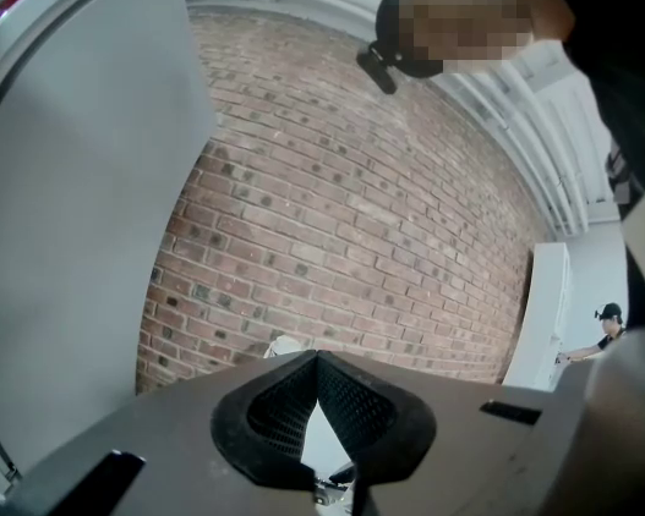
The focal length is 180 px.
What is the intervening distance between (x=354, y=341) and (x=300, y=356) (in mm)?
600

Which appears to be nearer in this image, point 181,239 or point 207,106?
point 207,106

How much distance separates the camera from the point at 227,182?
525 millimetres

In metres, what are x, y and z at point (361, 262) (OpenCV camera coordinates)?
(0.137, 0.015, 0.640)

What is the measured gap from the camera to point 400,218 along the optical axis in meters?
0.687

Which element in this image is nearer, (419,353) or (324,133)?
(324,133)

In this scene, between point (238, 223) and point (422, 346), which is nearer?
point (238, 223)

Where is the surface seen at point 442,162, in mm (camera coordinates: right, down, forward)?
(592, -472, 768)

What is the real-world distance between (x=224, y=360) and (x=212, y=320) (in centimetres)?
14.1

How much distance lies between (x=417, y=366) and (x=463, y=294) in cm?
41.4

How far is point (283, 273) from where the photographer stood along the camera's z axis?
57.0 centimetres

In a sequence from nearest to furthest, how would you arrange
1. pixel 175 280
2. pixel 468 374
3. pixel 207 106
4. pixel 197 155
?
pixel 207 106 → pixel 197 155 → pixel 175 280 → pixel 468 374

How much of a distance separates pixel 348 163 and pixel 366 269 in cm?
39.3

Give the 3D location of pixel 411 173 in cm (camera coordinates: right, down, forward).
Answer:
(38.1, -36.2, 71.0)

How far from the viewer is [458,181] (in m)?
0.795

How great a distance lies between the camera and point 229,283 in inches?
20.71

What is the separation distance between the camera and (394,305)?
26.62 inches

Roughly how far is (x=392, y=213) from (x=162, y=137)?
729 millimetres

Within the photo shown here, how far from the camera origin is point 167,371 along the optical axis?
0.453 meters

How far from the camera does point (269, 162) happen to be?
561 mm

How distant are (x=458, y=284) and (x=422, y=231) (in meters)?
0.338

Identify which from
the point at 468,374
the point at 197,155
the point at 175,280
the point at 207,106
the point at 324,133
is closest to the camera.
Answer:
the point at 207,106

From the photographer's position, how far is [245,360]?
530 mm
